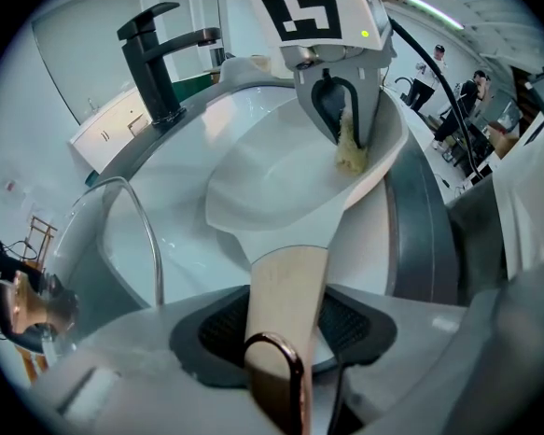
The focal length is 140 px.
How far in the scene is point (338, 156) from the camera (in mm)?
155

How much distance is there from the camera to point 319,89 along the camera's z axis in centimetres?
11.8

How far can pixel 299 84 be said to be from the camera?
119mm

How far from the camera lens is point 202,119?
206mm

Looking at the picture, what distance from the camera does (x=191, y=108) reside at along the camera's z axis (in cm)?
20.2

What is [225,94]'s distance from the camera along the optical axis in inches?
9.08

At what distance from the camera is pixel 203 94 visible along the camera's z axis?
23.7cm

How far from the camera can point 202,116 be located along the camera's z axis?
0.206 meters
